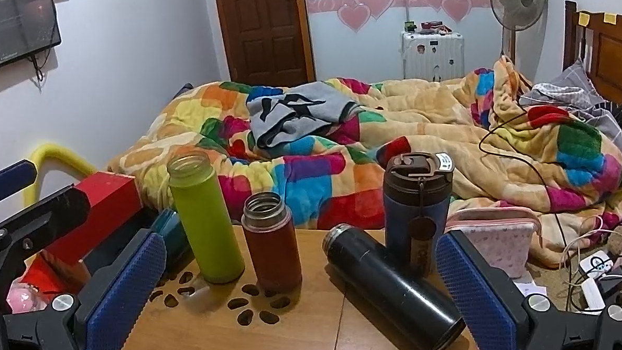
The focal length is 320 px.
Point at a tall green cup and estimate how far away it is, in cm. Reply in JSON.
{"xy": [204, 219], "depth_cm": 37.1}
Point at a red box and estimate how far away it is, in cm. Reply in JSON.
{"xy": [107, 208], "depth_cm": 65.8}
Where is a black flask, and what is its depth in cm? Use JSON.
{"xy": [391, 287], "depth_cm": 31.6}
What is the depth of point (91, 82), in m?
1.503
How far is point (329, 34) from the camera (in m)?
2.224
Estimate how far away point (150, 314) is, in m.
0.362
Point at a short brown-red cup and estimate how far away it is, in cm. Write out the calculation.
Location: (270, 241)
Endpoints: (249, 251), (296, 239)
Size in pixels = sqrt((296 - 249)^2 + (251 - 239)^2) = 49 px
True size ≈ 5.8 cm
Distance from the camera = focal length * true size / size in pixels = 320 * 5.8 / 49 = 37.9 cm
